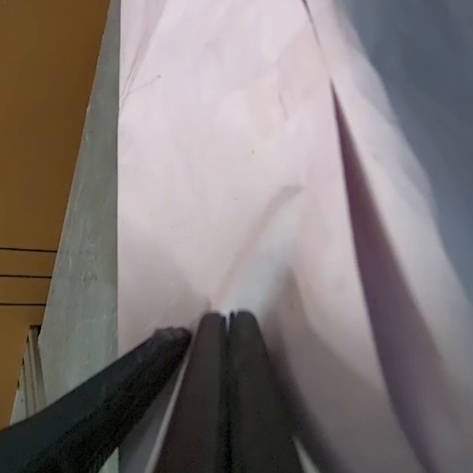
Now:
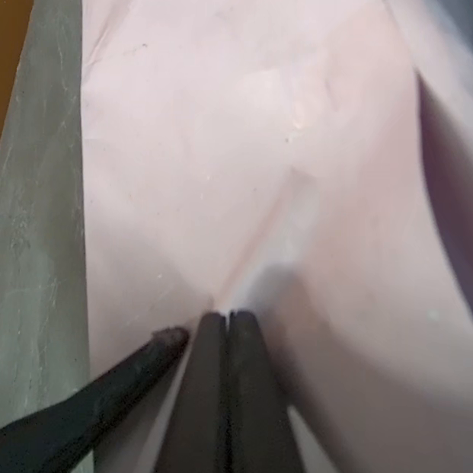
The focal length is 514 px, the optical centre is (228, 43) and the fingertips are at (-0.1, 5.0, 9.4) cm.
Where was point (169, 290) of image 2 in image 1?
[178, 296]
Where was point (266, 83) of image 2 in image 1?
[239, 101]
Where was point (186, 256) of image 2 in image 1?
[192, 264]
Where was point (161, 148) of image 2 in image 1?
[170, 167]
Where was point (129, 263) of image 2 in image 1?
[150, 274]
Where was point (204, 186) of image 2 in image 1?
[201, 198]
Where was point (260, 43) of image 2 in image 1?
[235, 67]
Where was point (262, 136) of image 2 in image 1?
[237, 149]
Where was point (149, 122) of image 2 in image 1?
[162, 144]
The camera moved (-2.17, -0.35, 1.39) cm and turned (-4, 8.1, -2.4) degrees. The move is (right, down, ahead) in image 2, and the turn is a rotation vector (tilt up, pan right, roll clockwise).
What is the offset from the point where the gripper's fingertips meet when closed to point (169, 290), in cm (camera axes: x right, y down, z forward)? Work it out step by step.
Match in image 1: (178, 296)
Lens distortion: small
With the camera's turn undone = (178, 296) rotated by (4, -8.1, 2.4) degrees = (96, 255)
Parallax in x = 96 - 169 = -73 px
Pixels from centre = 96 - 228 = -132 px
Depth = (focal length * move right - pixels from centre * move ahead) / parallax = (514 * (-2.17) - (-132) * 1.39) / (-73) = (-1115.38 - (-183.48)) / (-73) = -931.9 / (-73) = 12.8 cm
Right of the camera ≈ -1.5 cm
Down from the camera ≈ 5.8 cm
From the fingertips = (right, down, depth) - fingertips = (-1.5, 5.8, 12.8) - (-0.1, 5.0, 9.4) = (-1.4, 0.8, 3.4) cm
Between the fingers? no
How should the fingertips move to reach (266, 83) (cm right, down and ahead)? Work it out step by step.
Match in image 1: (239, 101)
Lens distortion: small
With the camera's turn undone = (239, 101) rotated by (4, -8.1, 2.4) degrees = (164, 64)
Parallax in x = 164 - 266 = -102 px
Pixels from centre = 164 - 228 = -64 px
Depth = (focal length * move right - pixels from centre * move ahead) / parallax = (514 * (-2.17) - (-64) * 1.39) / (-102) = (-1115.38 - (-88.96)) / (-102) = -1026.42 / (-102) = 10.1 cm
Right of the camera = (x - centre x) * depth / focal length = (266 - 228) * 10.1 / 514 = 0.7 cm
Down from the camera = (y - centre y) * depth / focal length = (83 - 43) * 10.1 / 514 = 0.8 cm
From the fingertips = (right, down, depth) - fingertips = (0.7, 0.8, 10.1) - (-0.1, 5.0, 9.4) = (0.8, -4.2, 0.7) cm
Between the fingers? no
